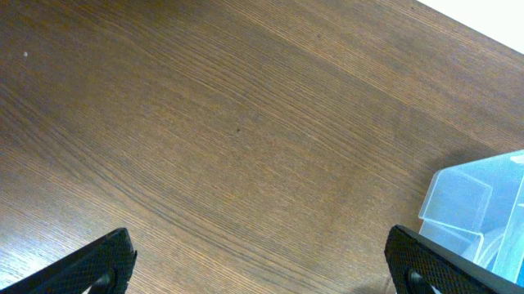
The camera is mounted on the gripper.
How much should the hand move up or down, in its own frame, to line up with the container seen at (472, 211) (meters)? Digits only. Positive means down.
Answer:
0.139
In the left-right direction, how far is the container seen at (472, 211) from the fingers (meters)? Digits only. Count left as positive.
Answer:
-0.256
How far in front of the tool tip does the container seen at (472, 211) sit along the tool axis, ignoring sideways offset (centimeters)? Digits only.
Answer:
18.5
